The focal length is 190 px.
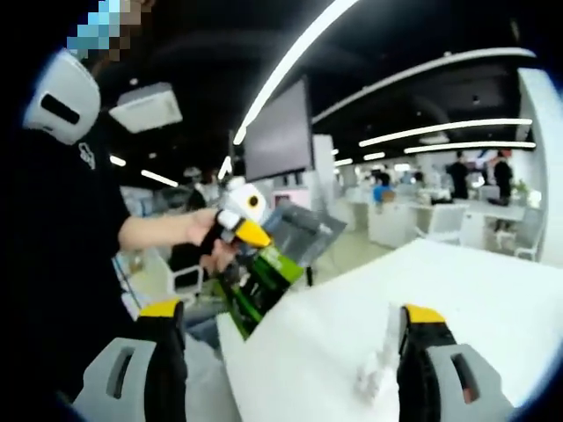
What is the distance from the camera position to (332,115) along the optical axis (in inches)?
145.67

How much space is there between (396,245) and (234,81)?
11.336 ft

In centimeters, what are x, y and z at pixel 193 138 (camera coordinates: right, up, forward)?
(-227.4, 188.4, 352.9)

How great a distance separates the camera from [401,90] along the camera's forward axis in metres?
2.32

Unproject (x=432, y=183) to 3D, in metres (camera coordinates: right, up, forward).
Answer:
(3.806, 1.028, 3.996)

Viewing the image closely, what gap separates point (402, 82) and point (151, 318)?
11.982ft

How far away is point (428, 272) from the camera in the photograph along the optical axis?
591 mm

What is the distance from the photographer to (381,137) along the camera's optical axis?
463.5 centimetres

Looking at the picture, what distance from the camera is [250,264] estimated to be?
0.707 feet

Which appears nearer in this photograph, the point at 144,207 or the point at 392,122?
the point at 392,122

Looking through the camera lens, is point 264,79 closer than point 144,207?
Yes

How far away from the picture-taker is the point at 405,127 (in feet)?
13.03

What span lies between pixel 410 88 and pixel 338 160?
11.092ft

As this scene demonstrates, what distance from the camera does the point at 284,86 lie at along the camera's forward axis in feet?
8.12

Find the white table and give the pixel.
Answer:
(456, 290)

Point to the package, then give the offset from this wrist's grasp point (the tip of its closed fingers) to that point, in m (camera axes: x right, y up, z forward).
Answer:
(263, 279), offset (-0.042, -0.006, 0.062)

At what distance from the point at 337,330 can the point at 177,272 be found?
1.44 metres

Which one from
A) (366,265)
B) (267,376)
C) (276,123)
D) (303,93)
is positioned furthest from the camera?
(366,265)

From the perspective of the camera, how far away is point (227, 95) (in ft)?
7.84
